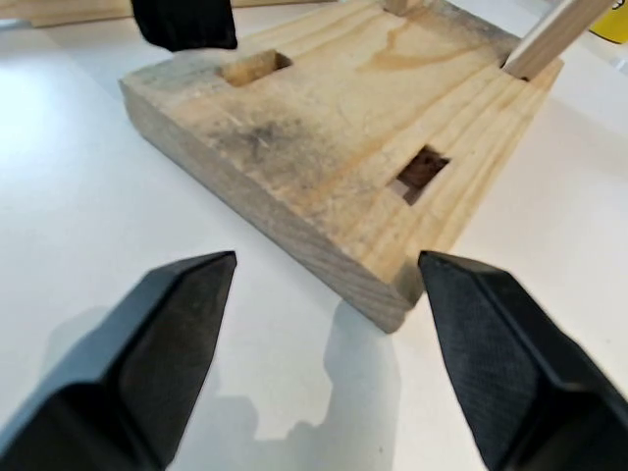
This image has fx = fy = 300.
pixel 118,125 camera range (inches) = 5.7
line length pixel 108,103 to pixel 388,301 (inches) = 6.6
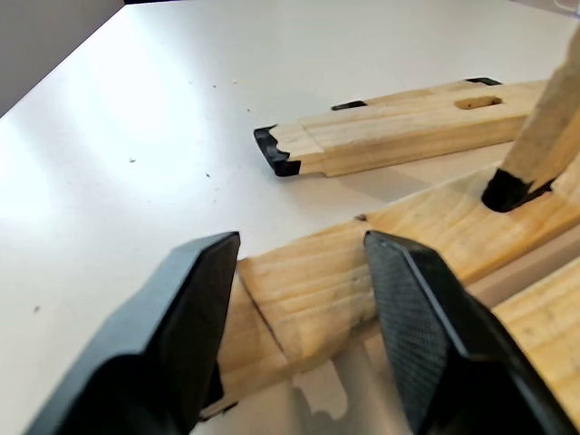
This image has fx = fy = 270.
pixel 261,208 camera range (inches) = 5.5
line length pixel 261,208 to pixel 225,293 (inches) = 2.5
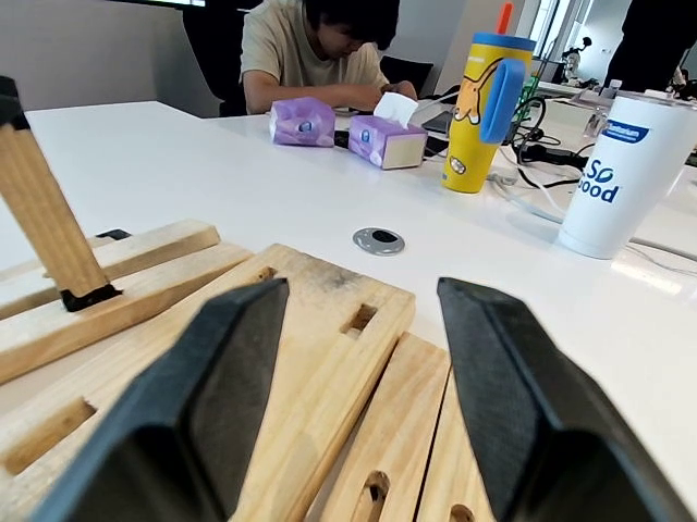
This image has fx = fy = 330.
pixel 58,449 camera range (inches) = 5.3
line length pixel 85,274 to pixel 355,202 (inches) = 12.4
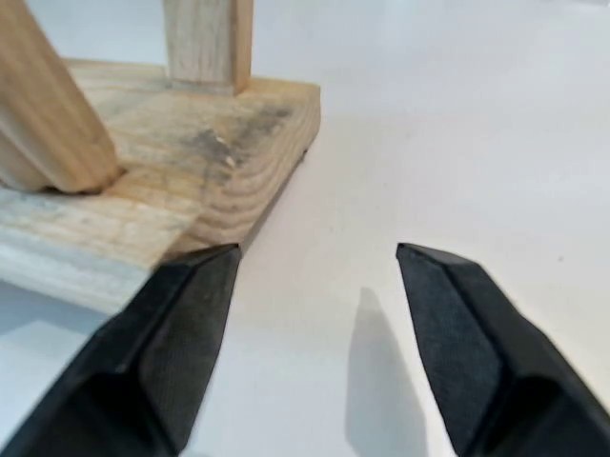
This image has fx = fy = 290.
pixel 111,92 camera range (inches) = 5.9
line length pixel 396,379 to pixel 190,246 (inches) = 3.1
